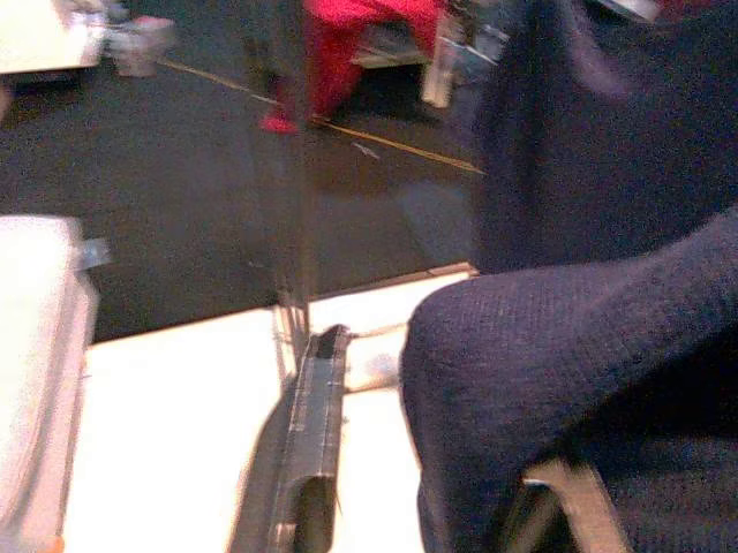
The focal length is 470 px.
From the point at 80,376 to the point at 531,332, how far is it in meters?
0.88

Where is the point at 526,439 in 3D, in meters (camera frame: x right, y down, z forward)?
(0.021, 0.022, 0.065)

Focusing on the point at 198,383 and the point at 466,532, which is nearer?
the point at 466,532

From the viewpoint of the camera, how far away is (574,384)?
0.06 metres

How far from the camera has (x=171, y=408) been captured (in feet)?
3.19

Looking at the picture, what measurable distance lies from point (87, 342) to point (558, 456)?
90.3 centimetres

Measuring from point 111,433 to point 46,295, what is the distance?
0.35m

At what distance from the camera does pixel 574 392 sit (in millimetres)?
63

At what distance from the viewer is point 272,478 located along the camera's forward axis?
0.229ft

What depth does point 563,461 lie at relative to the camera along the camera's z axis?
66 millimetres

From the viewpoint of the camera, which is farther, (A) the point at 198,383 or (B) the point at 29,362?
(A) the point at 198,383

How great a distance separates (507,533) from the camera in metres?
0.07

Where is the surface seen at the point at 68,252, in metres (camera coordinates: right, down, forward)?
(-0.534, -0.045, 0.811)

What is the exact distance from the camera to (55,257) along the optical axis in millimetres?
798

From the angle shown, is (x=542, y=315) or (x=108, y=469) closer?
(x=542, y=315)

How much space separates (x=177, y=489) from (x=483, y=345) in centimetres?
95.9

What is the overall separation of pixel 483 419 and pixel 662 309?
1.12 inches

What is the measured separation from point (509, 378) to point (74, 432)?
89.4 centimetres

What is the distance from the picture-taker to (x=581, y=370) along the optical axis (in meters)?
0.06

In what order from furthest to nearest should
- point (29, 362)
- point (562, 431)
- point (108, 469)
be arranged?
1. point (108, 469)
2. point (29, 362)
3. point (562, 431)

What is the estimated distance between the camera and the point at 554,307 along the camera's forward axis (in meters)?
0.07

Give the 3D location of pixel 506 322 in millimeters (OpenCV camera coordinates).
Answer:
(21, 7, 76)

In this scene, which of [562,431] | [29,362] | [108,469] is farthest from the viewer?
[108,469]
